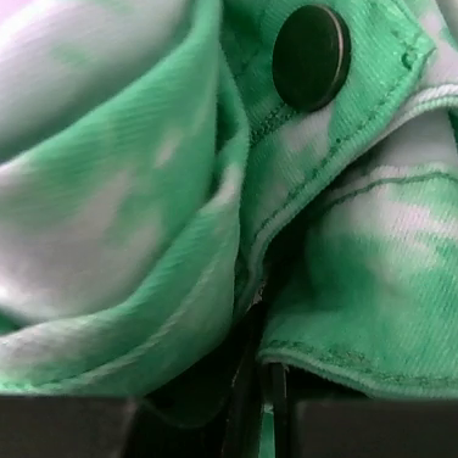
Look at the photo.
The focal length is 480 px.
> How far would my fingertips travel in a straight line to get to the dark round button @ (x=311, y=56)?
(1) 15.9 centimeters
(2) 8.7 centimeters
2
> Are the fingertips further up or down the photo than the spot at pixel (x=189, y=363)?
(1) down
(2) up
2
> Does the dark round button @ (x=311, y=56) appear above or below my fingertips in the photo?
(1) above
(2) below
1
